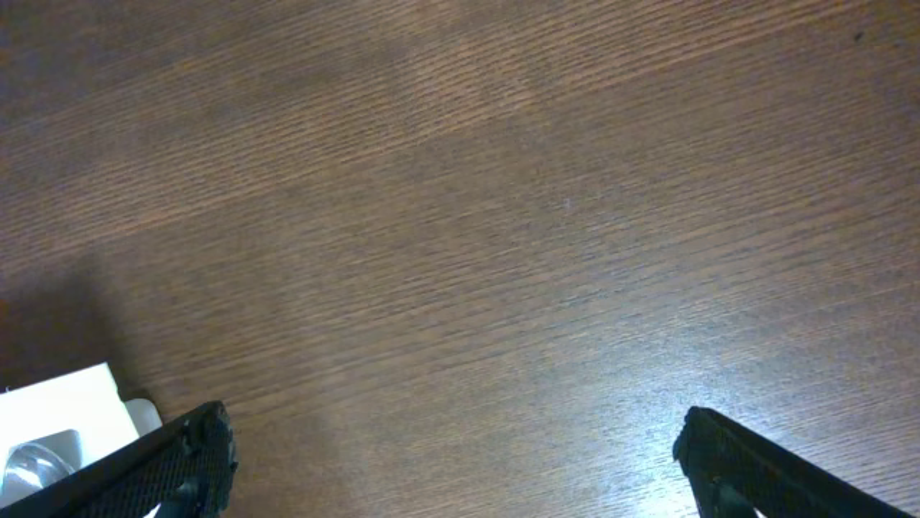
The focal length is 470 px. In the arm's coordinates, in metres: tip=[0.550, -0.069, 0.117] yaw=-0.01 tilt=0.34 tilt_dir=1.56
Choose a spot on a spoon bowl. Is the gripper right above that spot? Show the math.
Spoon bowl: pixel (26, 464)
Spot straight below the gripper: (457, 309)
Offset right in the picture: about -0.187 m
Offset up in the picture: about -0.066 m
Picture right, in the arm's axes = (cos(yaw), sin(yaw)) = (cos(-0.01), sin(-0.01)) = (1.000, -0.010)
Picture up, in the arm's axes = (-sin(yaw), cos(yaw)) = (0.010, 1.000)
Move = offset right * picture right + offset up * picture up = -0.187 * (1.000, -0.010) + (-0.066) * (0.010, 1.000) = (-0.188, -0.064) m
Target = tip + move = (0.550, -0.069) + (-0.188, -0.064) = (0.362, -0.133) m
Length of the move = sqrt((-0.188)^2 + (-0.064)^2) = 0.199 m
Lined up (within 0.02 m)? 0.199 >= 0.02, so no
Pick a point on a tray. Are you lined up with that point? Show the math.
Tray: pixel (59, 396)
Spot straight below the gripper: (457, 309)
Offset right in the picture: about -0.146 m
Offset up in the picture: about -0.023 m
Picture right, in the arm's axes = (cos(yaw), sin(yaw)) = (cos(-0.01), sin(-0.01)) = (1.000, -0.010)
Picture up, in the arm's axes = (-sin(yaw), cos(yaw)) = (0.010, 1.000)
Move = offset right * picture right + offset up * picture up = -0.146 * (1.000, -0.010) + (-0.023) * (0.010, 1.000) = (-0.146, -0.022) m
Target = tip + move = (0.550, -0.069) + (-0.146, -0.022) = (0.404, -0.091) m
Length of the move = sqrt((-0.146)^2 + (-0.022)^2) = 0.148 m
Lined up (within 0.02 m)? 0.148 >= 0.02, so no
